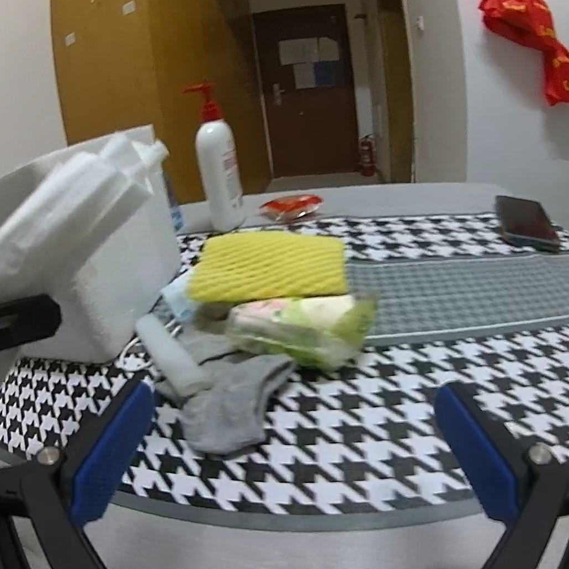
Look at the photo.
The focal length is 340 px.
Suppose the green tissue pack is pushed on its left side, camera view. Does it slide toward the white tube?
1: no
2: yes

1

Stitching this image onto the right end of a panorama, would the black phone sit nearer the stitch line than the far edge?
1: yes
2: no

2

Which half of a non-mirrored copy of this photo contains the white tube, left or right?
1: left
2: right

1

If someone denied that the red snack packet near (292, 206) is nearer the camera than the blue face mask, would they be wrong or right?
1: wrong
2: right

2

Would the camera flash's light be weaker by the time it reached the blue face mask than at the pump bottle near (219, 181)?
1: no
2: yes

1

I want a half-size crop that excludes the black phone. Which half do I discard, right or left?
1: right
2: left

1

